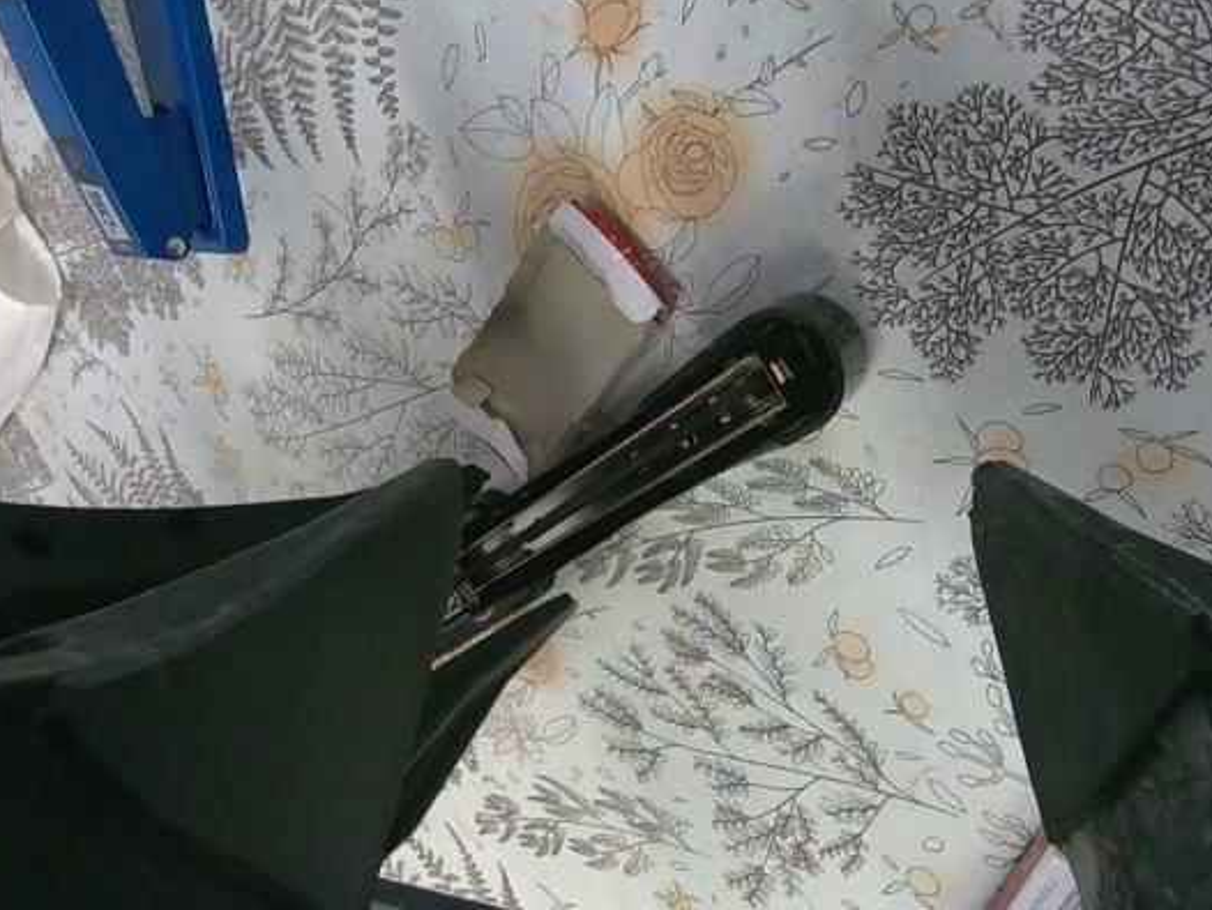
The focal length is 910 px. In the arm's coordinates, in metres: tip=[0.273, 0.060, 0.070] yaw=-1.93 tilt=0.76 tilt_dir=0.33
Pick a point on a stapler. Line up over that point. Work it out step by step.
Stapler: pixel (91, 56)
Where the gripper would land: (824, 404)
Error right in the picture ~ -0.234 m
Error up in the picture ~ 0.071 m
Picture right, in the arm's axes = (cos(yaw), sin(yaw)) = (cos(-1.93), sin(-1.93)) = (-0.352, -0.936)
Picture up, in the arm's axes = (-sin(yaw), cos(yaw)) = (0.936, -0.352)
Move = error right * picture right + error up * picture up = -0.234 * (-0.352, -0.936) + 0.071 * (0.936, -0.352) = (0.149, 0.194) m
Goal = tip + move = (0.273, 0.060) + (0.149, 0.194) = (0.422, 0.254) m
Distance to move = sqrt(0.149**2 + 0.194**2) = 0.245 m
Lined up before moving (within 0.02 m)? 0.245 >= 0.02, so no
